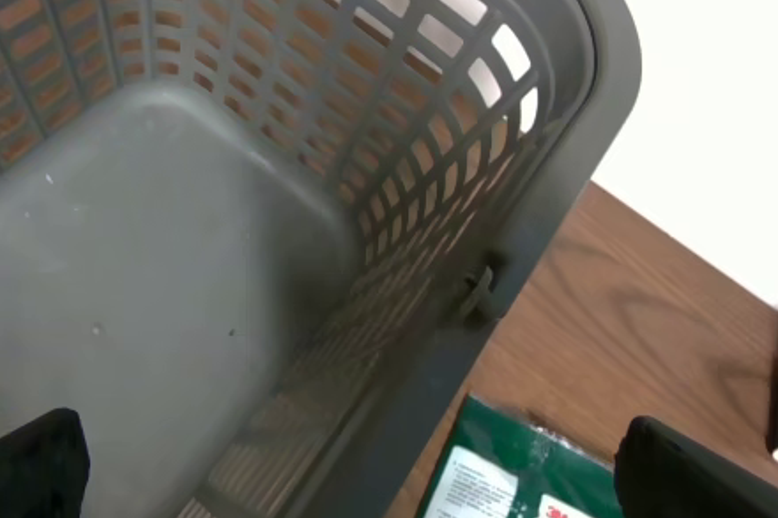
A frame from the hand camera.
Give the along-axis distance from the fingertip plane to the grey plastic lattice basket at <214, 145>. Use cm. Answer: Approximately 38.1 centimeters
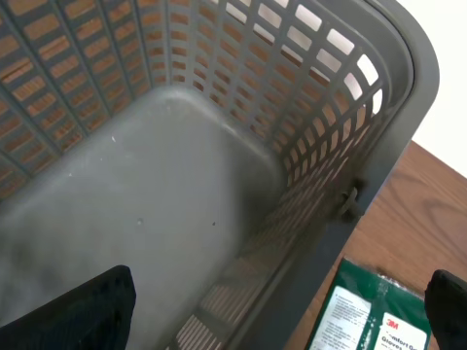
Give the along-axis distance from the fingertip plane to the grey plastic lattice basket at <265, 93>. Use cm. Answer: Approximately 31.7 centimeters
